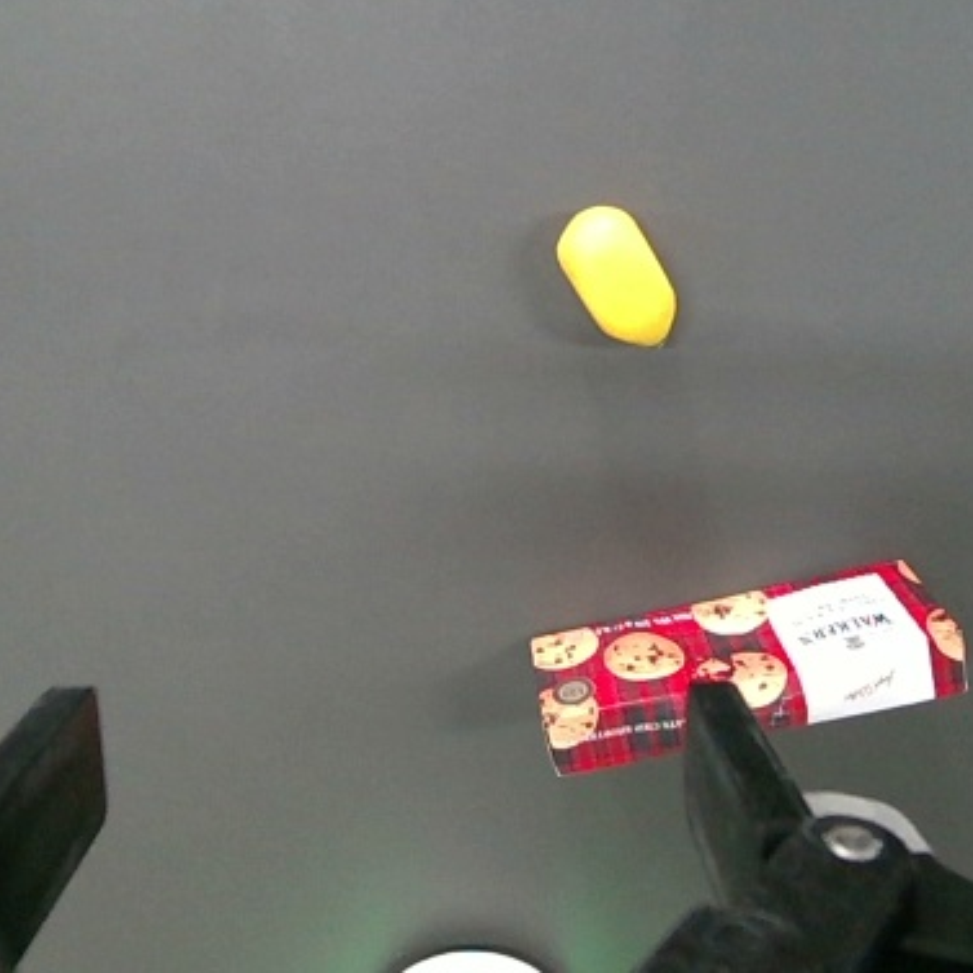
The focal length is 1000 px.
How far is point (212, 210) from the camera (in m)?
0.566
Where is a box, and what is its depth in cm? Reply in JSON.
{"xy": [845, 643], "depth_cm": 56.0}
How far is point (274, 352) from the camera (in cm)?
58.6
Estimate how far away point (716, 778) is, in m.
0.121
